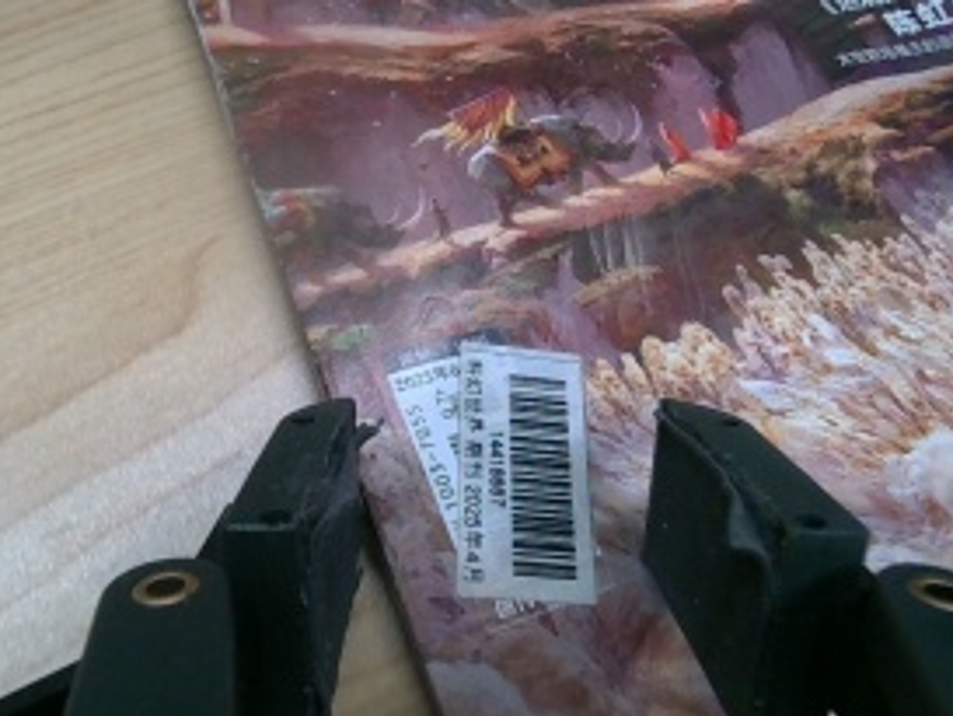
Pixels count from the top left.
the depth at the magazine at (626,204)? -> 13 centimetres
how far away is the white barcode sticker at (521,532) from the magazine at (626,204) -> 6 centimetres
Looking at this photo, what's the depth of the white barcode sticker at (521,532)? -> 10 centimetres
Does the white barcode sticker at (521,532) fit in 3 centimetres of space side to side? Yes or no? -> yes
